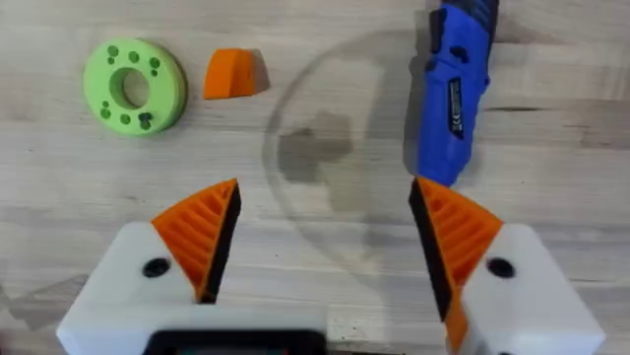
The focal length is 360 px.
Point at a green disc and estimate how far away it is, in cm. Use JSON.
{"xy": [123, 55], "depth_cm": 32.2}
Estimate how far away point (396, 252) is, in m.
0.377
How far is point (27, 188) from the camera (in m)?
0.379
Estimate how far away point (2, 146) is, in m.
0.369
